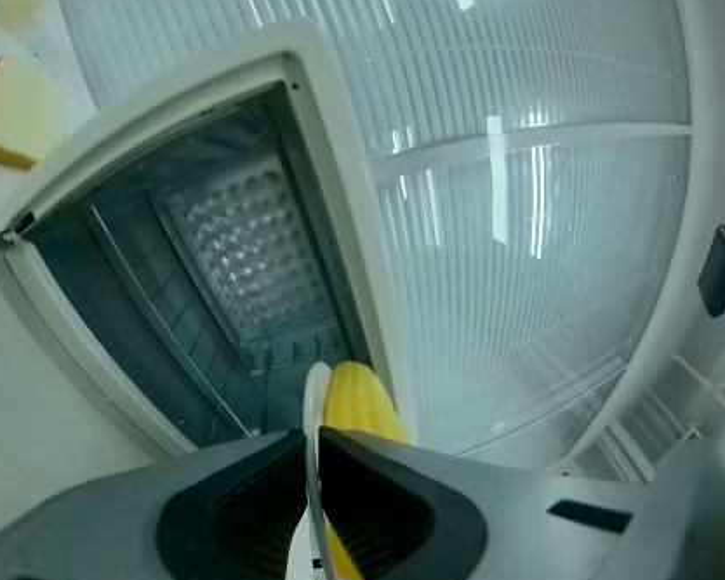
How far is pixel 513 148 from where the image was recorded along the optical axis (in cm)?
45.4

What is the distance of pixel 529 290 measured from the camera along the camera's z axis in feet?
2.138

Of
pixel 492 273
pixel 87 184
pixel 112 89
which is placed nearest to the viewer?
pixel 87 184

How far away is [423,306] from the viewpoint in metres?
0.574

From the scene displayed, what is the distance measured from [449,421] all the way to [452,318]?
462 millimetres

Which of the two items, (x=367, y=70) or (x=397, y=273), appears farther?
(x=397, y=273)

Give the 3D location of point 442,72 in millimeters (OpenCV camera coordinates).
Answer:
(142, -344, 357)

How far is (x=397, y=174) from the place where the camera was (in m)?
0.421

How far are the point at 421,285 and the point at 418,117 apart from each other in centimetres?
31.1

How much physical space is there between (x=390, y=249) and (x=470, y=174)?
20.0 centimetres

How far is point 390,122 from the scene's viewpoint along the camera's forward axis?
37.6cm

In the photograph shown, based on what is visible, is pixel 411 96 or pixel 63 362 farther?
pixel 411 96

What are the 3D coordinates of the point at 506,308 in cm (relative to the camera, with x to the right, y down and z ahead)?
(36.9, 4.3, 65.6)

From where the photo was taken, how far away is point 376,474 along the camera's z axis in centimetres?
7.0

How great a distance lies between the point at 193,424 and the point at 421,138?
20.91 inches

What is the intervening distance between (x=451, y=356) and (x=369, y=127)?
56.6cm

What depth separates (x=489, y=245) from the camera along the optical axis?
0.547m

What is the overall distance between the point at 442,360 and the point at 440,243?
12.76 inches

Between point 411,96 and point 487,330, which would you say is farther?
point 487,330

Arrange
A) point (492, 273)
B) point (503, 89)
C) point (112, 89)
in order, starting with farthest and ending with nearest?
point (492, 273)
point (503, 89)
point (112, 89)

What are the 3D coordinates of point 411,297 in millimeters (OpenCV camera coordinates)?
(102, 16, 555)

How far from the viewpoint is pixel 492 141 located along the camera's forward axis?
437 millimetres

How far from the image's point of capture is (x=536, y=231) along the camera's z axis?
568 mm
